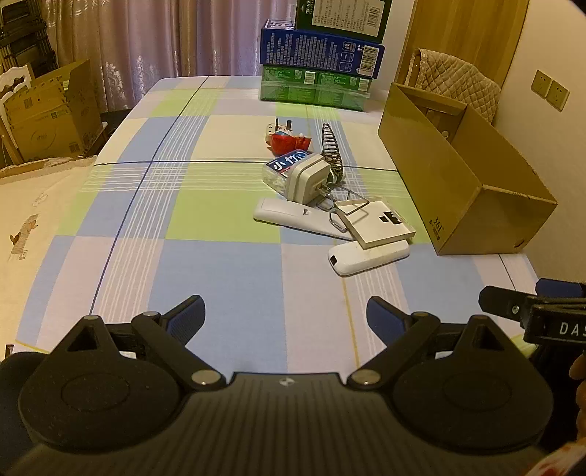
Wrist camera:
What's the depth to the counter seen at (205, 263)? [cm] About 31.0 cm.
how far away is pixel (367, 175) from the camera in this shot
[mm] About 457 mm.
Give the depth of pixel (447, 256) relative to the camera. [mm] About 351 mm.
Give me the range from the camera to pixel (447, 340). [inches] About 3.1 in.
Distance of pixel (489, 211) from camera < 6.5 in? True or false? False.
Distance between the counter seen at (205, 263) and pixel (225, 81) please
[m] About 0.605 m.
